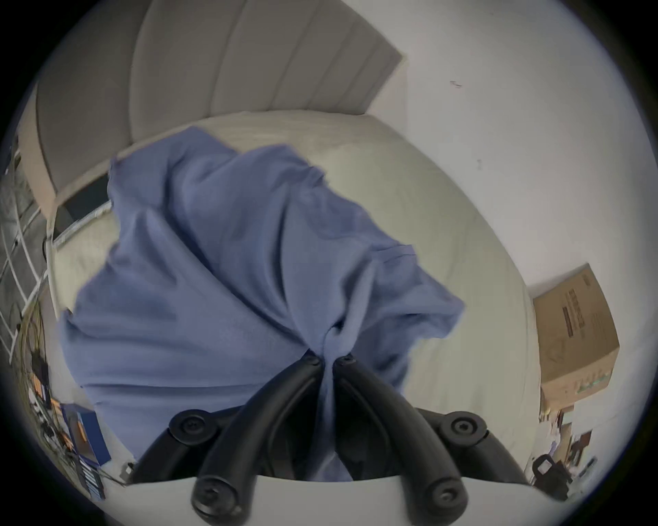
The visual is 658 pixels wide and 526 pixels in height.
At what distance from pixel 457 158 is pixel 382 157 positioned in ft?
1.732

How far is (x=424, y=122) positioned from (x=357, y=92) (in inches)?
14.31

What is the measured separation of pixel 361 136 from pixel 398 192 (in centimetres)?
27.2

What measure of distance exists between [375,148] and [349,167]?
0.233 meters

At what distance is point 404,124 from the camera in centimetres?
74.3

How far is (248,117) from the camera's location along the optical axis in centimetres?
32.3

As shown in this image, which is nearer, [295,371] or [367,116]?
[295,371]

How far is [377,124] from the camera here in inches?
30.11

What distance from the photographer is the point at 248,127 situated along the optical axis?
30.1 centimetres

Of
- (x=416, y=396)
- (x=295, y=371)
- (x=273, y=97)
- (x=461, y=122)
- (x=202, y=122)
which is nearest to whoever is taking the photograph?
(x=295, y=371)

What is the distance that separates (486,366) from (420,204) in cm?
40.2

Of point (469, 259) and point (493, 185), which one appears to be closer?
point (469, 259)

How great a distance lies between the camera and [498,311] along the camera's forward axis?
0.398 m

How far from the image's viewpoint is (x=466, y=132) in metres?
0.603

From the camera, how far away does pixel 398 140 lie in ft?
2.478

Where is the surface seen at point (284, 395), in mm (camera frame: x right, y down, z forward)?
(-17, 50, 62)

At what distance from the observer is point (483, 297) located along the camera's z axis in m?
0.378

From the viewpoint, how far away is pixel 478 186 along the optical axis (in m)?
0.711

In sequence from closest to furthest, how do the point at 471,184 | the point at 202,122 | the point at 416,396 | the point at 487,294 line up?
the point at 416,396 < the point at 202,122 < the point at 487,294 < the point at 471,184

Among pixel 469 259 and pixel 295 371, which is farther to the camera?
pixel 469 259

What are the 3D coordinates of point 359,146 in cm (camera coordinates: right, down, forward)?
(8.3, -32.2, 46.6)

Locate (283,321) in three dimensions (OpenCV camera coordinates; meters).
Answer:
(-0.035, 0.044, 0.141)

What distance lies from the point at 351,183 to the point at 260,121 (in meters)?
0.250
